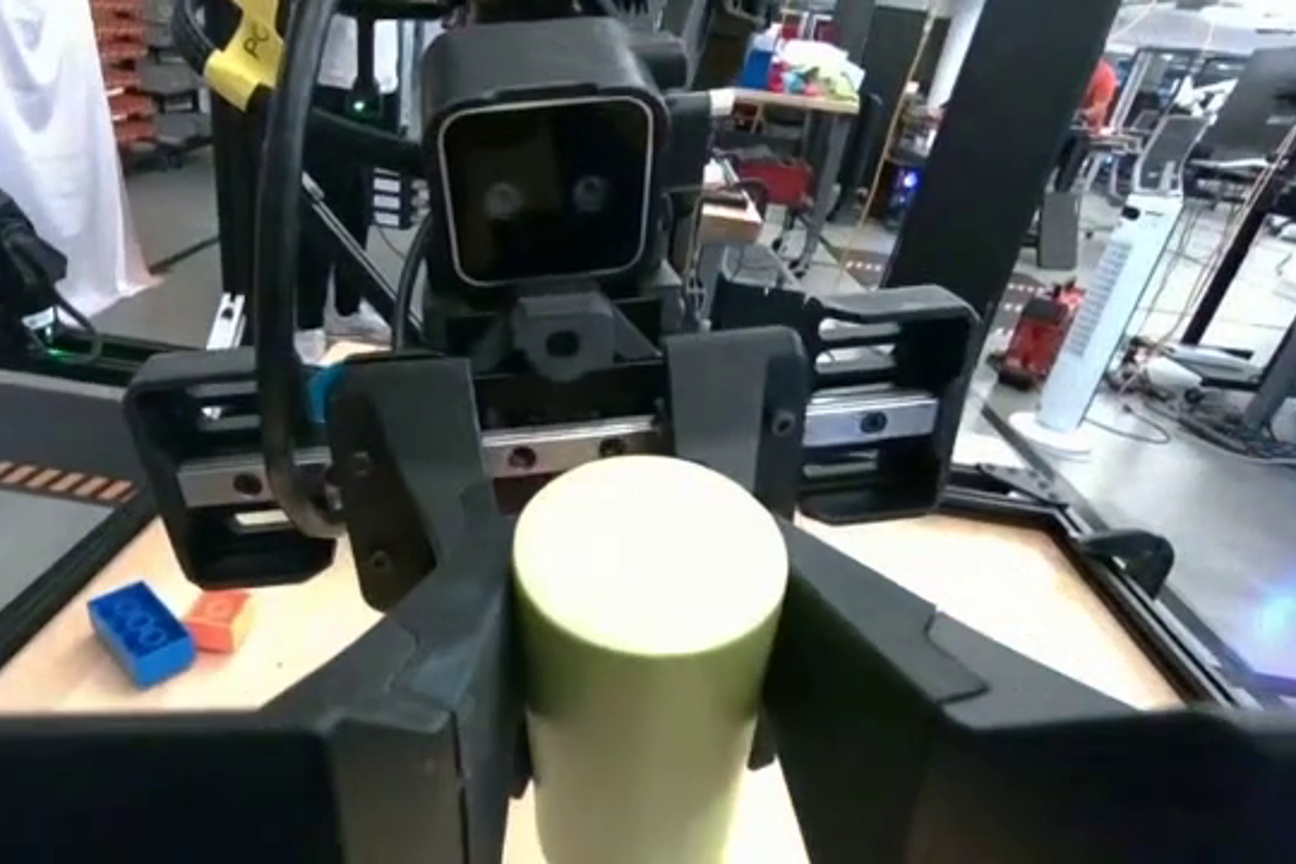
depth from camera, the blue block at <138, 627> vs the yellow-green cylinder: farther
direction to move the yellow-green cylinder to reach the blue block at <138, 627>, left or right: left
